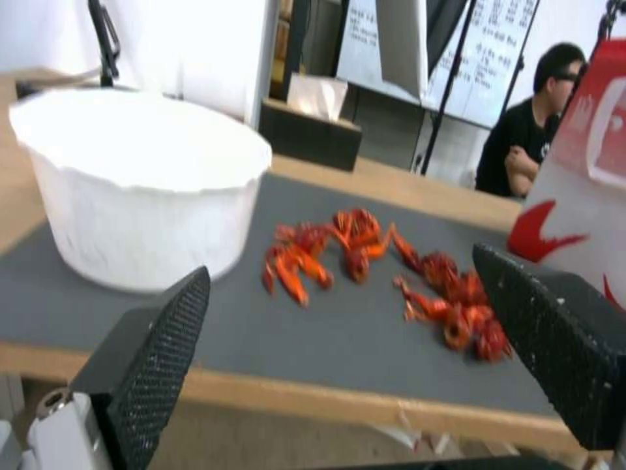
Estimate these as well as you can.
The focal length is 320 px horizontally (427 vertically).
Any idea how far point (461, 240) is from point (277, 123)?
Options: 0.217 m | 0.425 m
0.425 m
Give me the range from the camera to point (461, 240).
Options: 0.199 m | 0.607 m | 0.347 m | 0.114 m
0.607 m
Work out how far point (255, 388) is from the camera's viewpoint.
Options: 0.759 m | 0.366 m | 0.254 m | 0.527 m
0.254 m
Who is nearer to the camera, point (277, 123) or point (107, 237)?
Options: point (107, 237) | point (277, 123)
point (107, 237)
